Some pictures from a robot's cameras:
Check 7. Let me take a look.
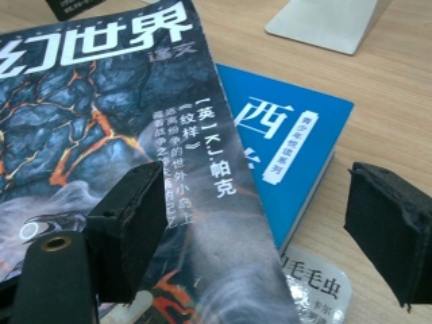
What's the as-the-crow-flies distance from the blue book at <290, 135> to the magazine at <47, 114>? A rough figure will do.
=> 12 cm
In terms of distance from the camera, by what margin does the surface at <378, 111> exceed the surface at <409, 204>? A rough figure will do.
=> 13 cm
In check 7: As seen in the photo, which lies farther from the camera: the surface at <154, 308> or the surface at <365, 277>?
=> the surface at <365, 277>
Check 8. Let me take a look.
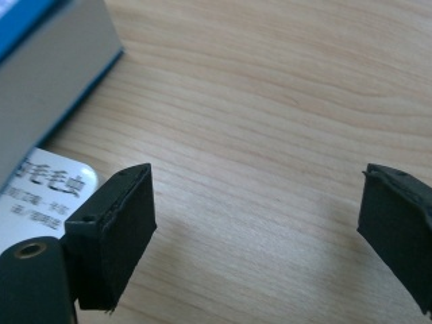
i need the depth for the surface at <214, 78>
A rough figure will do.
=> 14 cm
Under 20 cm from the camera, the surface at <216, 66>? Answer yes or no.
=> yes
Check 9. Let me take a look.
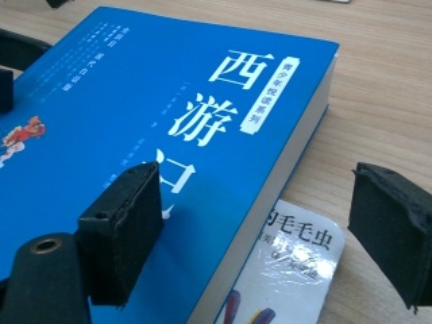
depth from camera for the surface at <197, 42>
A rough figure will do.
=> 15 cm
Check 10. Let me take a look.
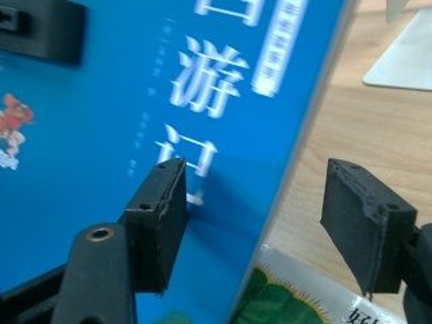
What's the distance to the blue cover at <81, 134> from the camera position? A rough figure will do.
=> 13 cm
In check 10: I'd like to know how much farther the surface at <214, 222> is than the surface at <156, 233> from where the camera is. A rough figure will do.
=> 5 cm
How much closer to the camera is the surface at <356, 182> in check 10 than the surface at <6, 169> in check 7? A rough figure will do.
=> 5 cm
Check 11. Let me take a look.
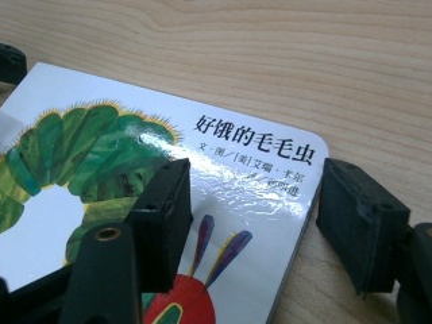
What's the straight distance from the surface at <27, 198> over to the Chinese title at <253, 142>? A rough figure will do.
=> 10 cm
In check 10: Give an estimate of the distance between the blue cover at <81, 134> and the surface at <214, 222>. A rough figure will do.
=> 7 cm
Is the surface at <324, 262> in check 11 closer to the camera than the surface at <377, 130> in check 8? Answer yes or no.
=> yes
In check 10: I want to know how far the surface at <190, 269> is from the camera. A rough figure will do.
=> 12 cm
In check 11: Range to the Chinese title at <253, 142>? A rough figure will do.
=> 11 cm
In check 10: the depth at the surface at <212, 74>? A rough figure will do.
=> 11 cm
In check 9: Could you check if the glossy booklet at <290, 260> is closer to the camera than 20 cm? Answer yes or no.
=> yes
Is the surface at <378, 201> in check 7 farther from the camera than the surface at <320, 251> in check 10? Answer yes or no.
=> no
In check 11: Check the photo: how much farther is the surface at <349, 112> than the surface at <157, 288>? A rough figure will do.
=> 5 cm
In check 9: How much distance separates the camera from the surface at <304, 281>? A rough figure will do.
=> 11 cm
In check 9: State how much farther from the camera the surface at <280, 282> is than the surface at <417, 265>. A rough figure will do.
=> 5 cm
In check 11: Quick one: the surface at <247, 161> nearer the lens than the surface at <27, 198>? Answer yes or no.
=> yes
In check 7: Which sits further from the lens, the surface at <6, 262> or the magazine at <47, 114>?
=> the magazine at <47, 114>
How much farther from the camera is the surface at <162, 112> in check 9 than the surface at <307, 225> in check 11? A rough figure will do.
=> 3 cm
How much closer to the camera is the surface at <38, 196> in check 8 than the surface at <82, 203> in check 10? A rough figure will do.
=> 2 cm
